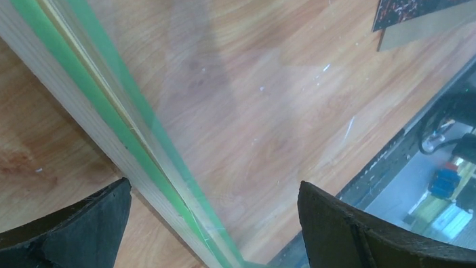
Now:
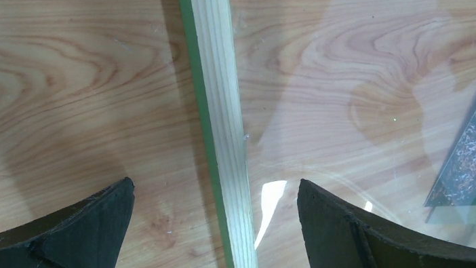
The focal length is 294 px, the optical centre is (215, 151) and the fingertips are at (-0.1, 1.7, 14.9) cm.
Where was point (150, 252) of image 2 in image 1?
[27, 202]
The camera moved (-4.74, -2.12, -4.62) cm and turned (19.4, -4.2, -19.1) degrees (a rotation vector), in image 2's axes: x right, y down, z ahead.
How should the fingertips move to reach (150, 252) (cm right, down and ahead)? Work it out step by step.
In image 1: (27, 202)
Lens distortion: small
Without the rotation = (27, 202) rotated by (-19.4, 4.2, 19.1) degrees = (19, 241)
Shift in x = 19 - 150 = -131 px
Pixels from centre = 19 - 215 = -196 px
Depth = (focal length * move right - pixels from centre * move ahead) / shift = (294 * (-4.74) - (-196) * (-4.62)) / (-131) = (-1393.56 - 905.52) / (-131) = -2299.08 / (-131) = 17.6 cm
Right of the camera = (x - centre x) * depth / focal length = (150 - 215) * 17.6 / 294 = -3.9 cm
Down from the camera = (y - centre y) * depth / focal length = (252 - 151) * 17.6 / 294 = 6.0 cm
Offset = (right, down, depth) - fingertips = (-3.9, 6.0, 17.6) - (-0.1, 1.7, 14.9) = (-3.8, 4.3, 2.7) cm
Between the fingers? no
